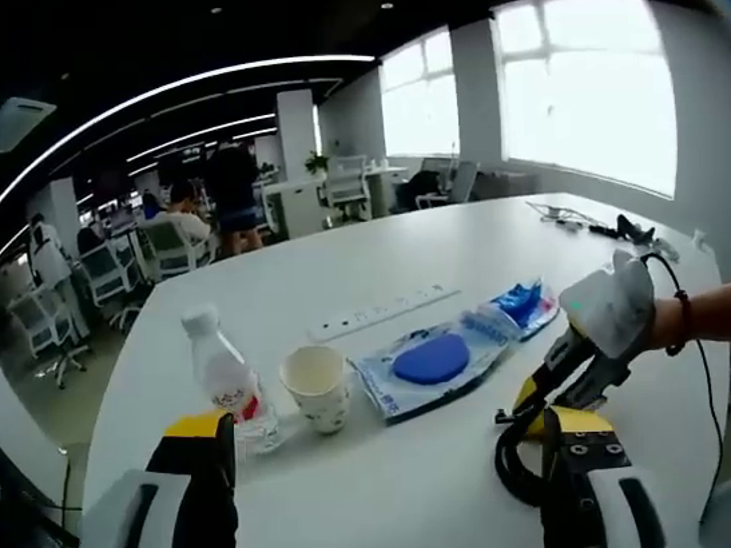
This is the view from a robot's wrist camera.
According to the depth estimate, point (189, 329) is 19.3 centimetres from the camera.
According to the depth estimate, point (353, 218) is 337.9 centimetres from the camera.
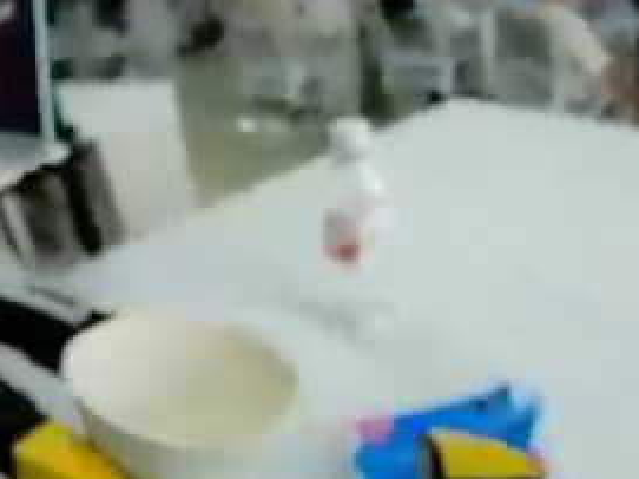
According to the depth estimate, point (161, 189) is 204.1 centimetres from the camera.
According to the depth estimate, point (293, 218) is 67.1 centimetres from the camera.
